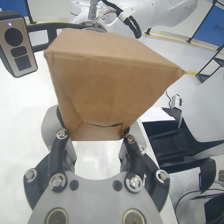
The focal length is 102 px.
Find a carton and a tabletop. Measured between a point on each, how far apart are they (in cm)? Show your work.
Carton: at (105, 84), depth ≈ 6.0 cm
Tabletop: at (3, 131), depth ≈ 27.4 cm
Difference across the image ≈ 27.8 cm
Depth difference = 27.4 - 6.0 = 21.4 cm
Total distance = sqrt(difference across the image^2 + depth difference^2) = sqrt(27.8^2 + 21.4^2) = 35.1 cm
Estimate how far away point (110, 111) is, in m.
0.078
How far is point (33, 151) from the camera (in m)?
0.260
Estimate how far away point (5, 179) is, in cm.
21.7
